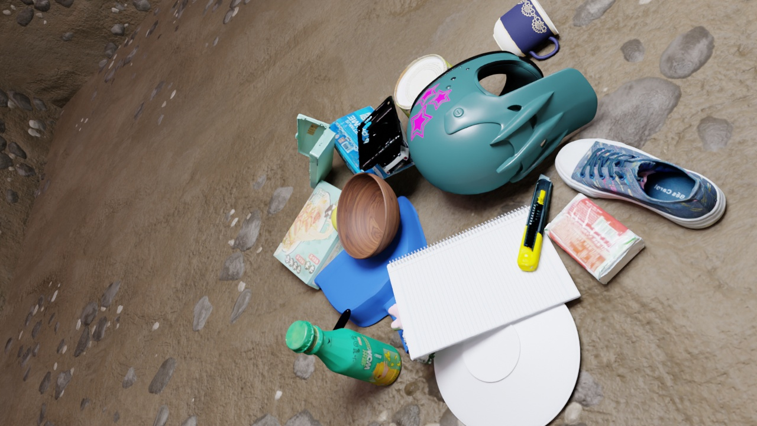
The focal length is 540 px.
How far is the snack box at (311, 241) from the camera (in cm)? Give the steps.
Edges: (341, 190), (291, 272)
True size ≈ 19.7 cm
Size in pixels = √((341 - 291)² + (272 - 190)²) = 96 px
Distance from the camera = focal length · true size / size in pixels = 540 · 19.7 / 96 = 110.8 cm
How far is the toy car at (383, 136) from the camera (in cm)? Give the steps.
Edges: (388, 96), (388, 175)
True size ≈ 14.1 cm
Size in pixels = 175 - 96 = 79 px
Distance from the camera = focal length · true size / size in pixels = 540 · 14.1 / 79 = 96.4 cm
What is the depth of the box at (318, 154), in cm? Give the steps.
Edges: (316, 119), (311, 187)
True size ≈ 14.1 cm
Size in pixels = √((316 - 311)² + (187 - 119)²) = 68 px
Distance from the camera = focal length · true size / size in pixels = 540 · 14.1 / 68 = 112.0 cm
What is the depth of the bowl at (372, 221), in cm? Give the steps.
Edges: (365, 172), (365, 259)
True size ≈ 14.9 cm
Size in pixels = 259 - 172 = 87 px
Distance from the camera = focal length · true size / size in pixels = 540 · 14.9 / 87 = 92.5 cm
